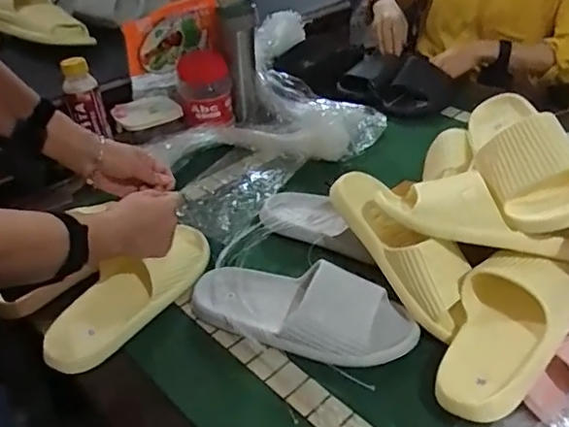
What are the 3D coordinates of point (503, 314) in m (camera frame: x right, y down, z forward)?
(0.232, 0.107, 0.586)

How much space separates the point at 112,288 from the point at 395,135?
567 millimetres

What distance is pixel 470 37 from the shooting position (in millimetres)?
1168

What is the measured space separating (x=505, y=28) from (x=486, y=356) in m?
0.830

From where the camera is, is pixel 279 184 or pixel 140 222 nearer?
pixel 140 222

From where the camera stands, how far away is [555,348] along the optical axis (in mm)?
546

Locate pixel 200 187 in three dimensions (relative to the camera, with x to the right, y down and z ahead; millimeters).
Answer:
(-130, -40, 854)

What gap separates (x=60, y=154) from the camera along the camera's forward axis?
26.57 inches

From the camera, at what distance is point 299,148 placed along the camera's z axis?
936mm

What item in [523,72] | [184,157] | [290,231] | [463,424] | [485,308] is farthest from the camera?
[523,72]

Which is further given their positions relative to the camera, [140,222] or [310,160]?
[310,160]

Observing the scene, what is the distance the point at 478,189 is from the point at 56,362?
49.3 centimetres

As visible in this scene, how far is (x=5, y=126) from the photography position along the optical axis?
27.18 inches

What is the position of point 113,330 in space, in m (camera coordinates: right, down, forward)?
(-0.194, 0.132, 0.627)

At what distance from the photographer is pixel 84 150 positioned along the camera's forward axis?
0.683m

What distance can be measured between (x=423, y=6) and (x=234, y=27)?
2.009 ft

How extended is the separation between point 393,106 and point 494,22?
0.308m

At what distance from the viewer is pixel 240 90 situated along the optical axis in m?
0.966

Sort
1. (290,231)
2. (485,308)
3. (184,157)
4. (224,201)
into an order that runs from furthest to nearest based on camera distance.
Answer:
(184,157) > (224,201) > (290,231) > (485,308)

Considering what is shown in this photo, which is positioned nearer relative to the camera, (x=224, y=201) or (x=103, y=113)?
(x=224, y=201)

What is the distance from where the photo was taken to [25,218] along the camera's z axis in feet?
1.598

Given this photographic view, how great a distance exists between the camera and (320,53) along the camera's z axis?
1.186m

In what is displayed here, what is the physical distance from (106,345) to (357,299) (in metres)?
0.283
